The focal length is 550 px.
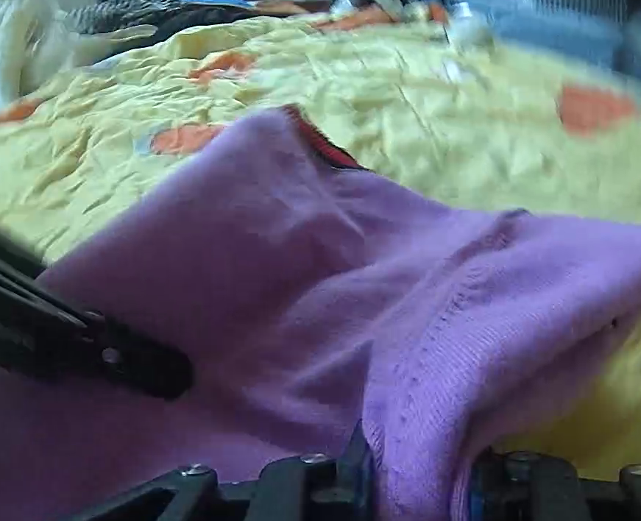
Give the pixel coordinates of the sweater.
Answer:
(291, 280)

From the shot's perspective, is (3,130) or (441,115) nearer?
(441,115)

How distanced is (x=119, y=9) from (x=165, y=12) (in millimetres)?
102

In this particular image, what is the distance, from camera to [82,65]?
74.2cm

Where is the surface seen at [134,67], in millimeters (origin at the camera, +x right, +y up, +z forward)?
(-244, 245, 646)

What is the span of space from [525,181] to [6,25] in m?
0.745

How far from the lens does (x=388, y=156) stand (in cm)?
41.1

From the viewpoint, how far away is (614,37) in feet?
2.555

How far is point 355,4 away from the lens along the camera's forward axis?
33.42 inches

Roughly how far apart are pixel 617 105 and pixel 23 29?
80.5cm

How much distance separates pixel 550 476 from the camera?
0.258 ft

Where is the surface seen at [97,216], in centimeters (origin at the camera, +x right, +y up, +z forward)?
(-16.4, 3.4, 37.9)

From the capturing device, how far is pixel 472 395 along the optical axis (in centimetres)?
11.0

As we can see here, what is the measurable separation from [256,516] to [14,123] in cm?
65.6

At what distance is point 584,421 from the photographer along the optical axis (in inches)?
7.91

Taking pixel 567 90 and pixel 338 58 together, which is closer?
pixel 567 90

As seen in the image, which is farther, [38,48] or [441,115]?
[38,48]

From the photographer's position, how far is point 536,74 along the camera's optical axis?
57.7cm
